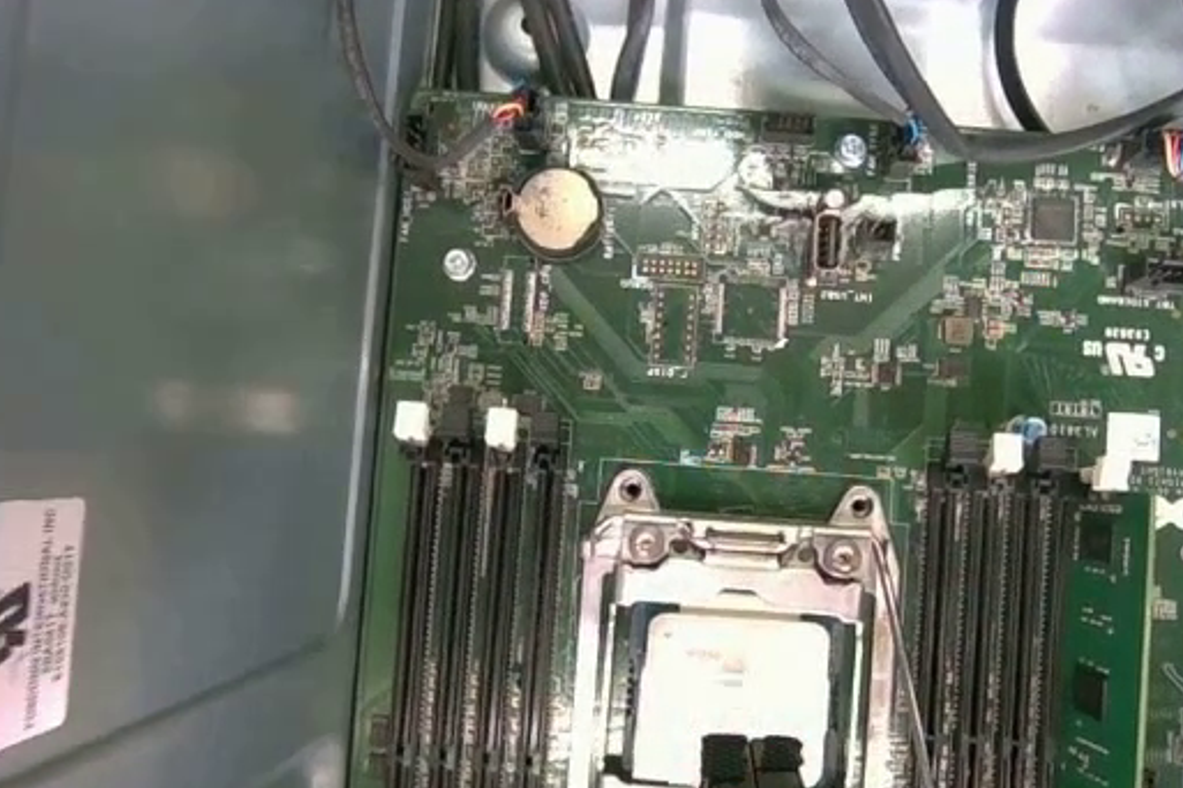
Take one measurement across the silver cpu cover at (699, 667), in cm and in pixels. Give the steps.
Real size ≈ 7.5 cm
Edges: (578, 660), (893, 680)
Size in pixels = √((893 - 578)² + (680 - 660)²) = 316 px
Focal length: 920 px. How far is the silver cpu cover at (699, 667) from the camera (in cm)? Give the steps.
Distance = focal length · real size / size in pixels = 920 · 7.5 / 316 = 21.8 cm
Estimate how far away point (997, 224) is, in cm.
22.7
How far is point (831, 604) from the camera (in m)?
0.214
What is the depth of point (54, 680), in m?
0.117
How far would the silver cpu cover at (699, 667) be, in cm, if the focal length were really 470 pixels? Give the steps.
Distance = focal length · real size / size in pixels = 470 · 7.5 / 316 = 11.2 cm
